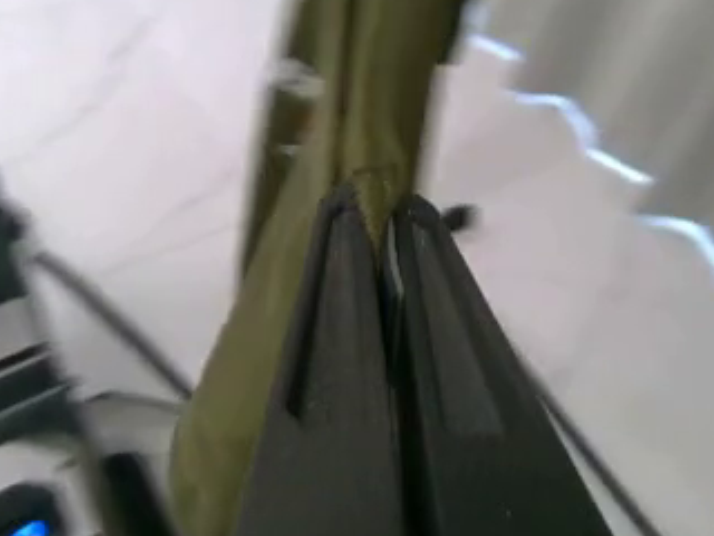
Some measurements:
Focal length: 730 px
**Question:** Find the depth of point (x=54, y=295). Tell me briefly.
**Answer:** About 1.20 m.

**Question:** Compare the depth of point (x=674, y=454) and point (x=70, y=43); which is closer to the camera? Answer in a sentence.
**Answer:** It looks like point (x=674, y=454) is nearer.

**Question:** Next: point (x=210, y=90) or point (x=121, y=436), which is closer to the camera? Answer in a sentence.
**Answer:** Point (x=121, y=436) is in front.

**Question:** Point (x=128, y=30) — depth? Tell me briefly.
**Answer:** Estimated at 1.61 m.

